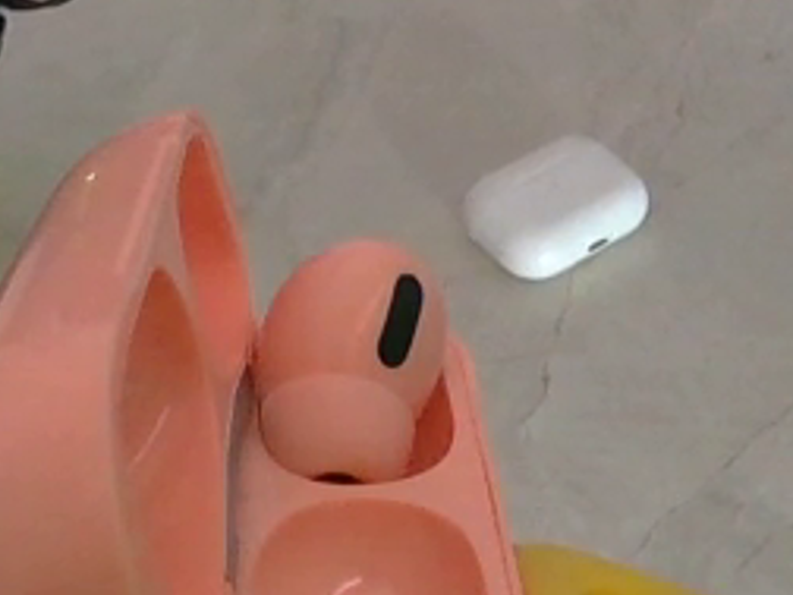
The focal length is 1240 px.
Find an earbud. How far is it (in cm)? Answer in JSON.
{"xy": [350, 351], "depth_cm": 9.4}
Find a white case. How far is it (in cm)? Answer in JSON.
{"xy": [568, 199], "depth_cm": 41.6}
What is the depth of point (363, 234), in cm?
43.9
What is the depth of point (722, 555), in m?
0.338
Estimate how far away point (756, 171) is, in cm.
44.6
